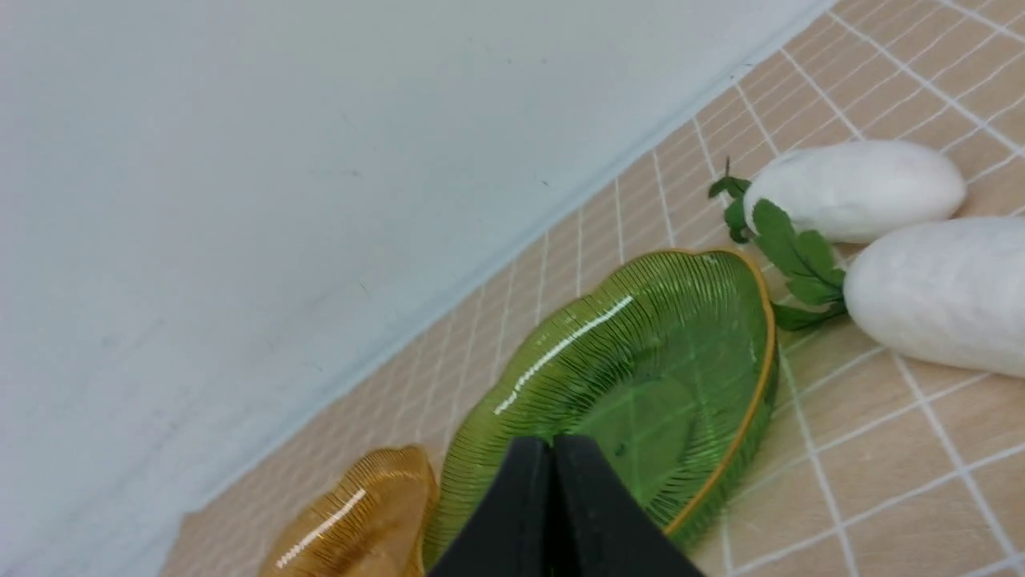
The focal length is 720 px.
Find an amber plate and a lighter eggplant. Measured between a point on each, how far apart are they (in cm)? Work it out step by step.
Amber plate: at (354, 535), depth ~ 56.4 cm
Lighter eggplant: at (934, 285), depth ~ 30.8 cm
Difference in the image plane ~ 35.6 cm
Depth difference = 56.4 - 30.8 = 25.6 cm
Distance = sqrt(difference in the image plane**2 + depth difference**2) = sqrt(35.6**2 + 25.6**2) = 43.8 cm
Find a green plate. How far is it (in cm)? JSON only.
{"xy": [642, 369], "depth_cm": 47.2}
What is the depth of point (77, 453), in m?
0.86
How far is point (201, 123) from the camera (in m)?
0.70
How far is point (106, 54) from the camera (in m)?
0.65
